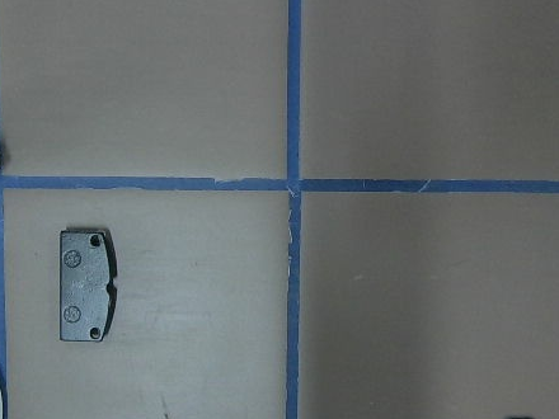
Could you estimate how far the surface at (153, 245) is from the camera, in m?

About 0.47 m.

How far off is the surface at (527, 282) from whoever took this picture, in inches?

Estimated at 19 in.

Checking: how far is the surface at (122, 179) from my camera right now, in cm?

Looks like 47 cm.

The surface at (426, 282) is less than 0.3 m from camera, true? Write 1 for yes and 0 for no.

0

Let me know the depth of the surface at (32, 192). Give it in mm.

The camera is 472 mm from the surface at (32, 192).

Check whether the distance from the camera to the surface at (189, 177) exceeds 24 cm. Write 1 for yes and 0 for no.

1

